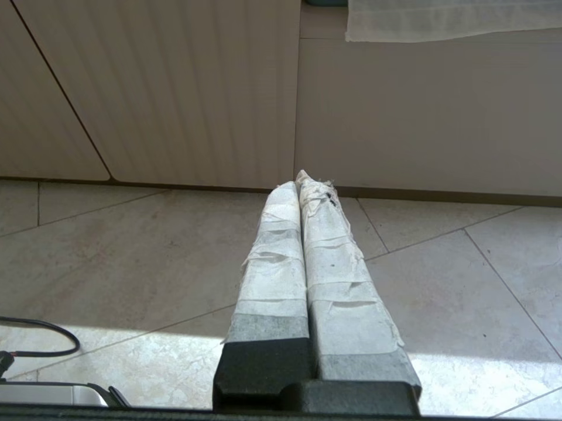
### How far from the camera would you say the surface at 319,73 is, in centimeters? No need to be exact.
~63 centimeters

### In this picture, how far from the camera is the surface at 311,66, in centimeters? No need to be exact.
~62 centimeters

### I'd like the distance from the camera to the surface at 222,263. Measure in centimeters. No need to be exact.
~81 centimeters

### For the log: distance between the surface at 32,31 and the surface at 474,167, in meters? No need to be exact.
~0.85 meters

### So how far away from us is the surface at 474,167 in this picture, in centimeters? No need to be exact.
~80 centimeters

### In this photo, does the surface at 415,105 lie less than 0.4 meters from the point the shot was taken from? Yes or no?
no

